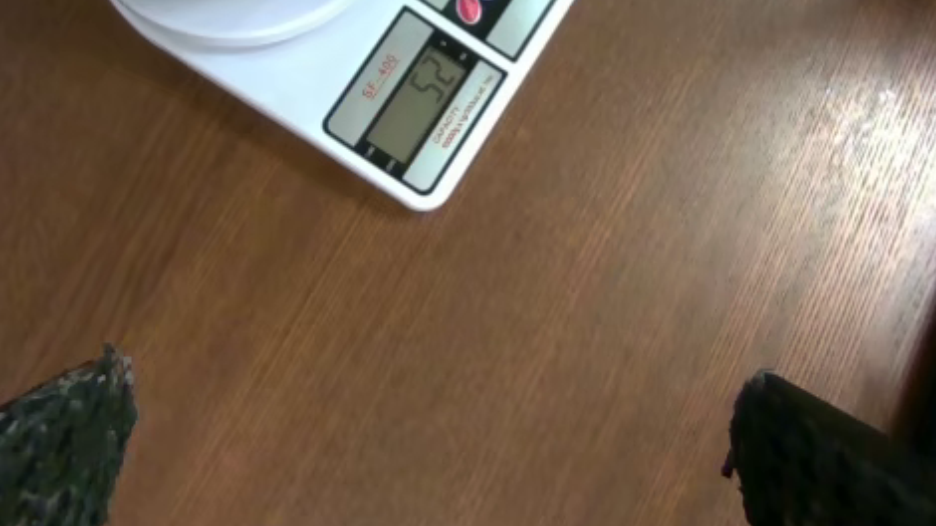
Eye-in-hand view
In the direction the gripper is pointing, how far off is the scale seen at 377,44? 21.2 cm forward.
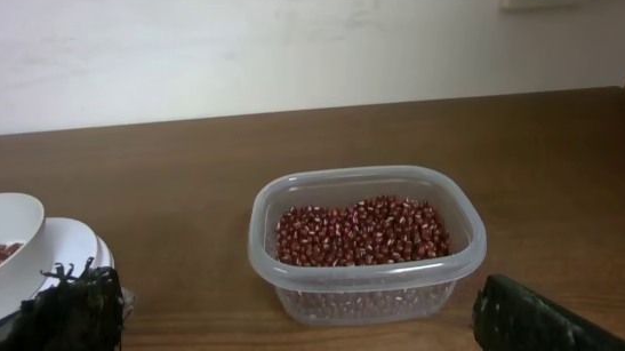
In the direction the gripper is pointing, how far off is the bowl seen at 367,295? 11.1 cm forward.
